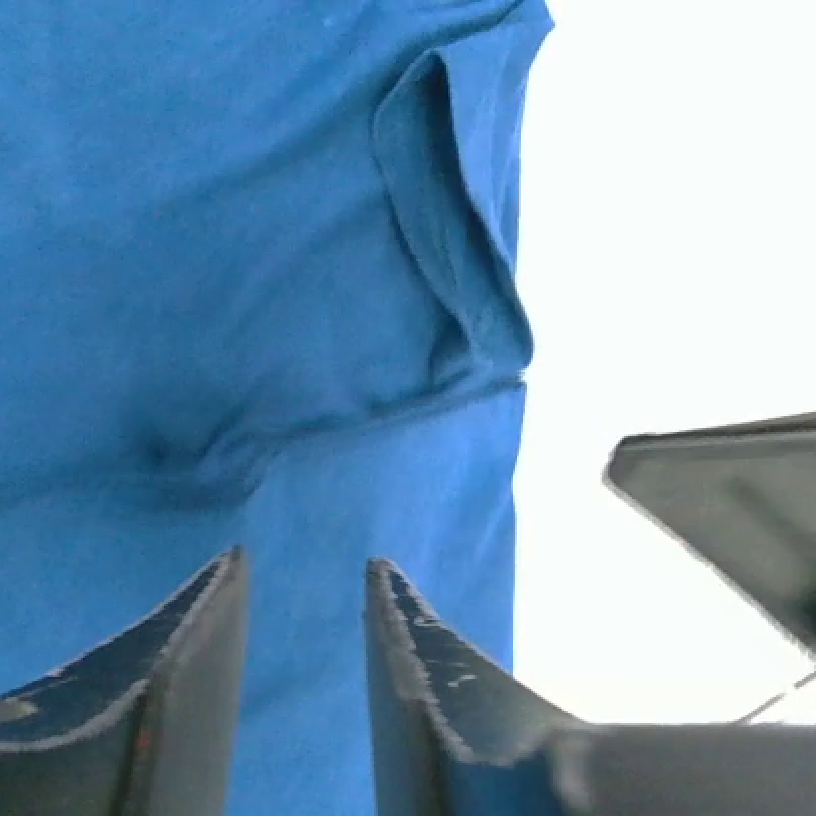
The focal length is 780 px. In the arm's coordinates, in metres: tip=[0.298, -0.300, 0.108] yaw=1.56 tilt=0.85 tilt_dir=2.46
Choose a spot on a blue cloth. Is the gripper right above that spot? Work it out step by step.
Blue cloth: at (129, 288)
Where the gripper would land: (139, 479)
Offset right in the image ≈ -0.001 m
Offset up in the image ≈ 0.052 m
Image right, in the arm's axes = (cos(yaw), sin(yaw)) = (cos(1.56), sin(1.56)) = (0.011, 1.000)
Image up, in the arm's axes = (-sin(yaw), cos(yaw)) = (-1.000, 0.011)
Move = offset right × image right + offset up × image up = -0.001 × (0.011, 1.000) + 0.052 × (-1.000, 0.011) = (-0.052, 0.000) m
Target = tip + move = (0.298, -0.300) + (-0.052, 0.000) = (0.246, -0.300) m
Distance to move = √((-0.052)² + 0.000²) = 0.052 m
Lined up (within 0.02 m)? 0.052 ≥ 0.02, so no
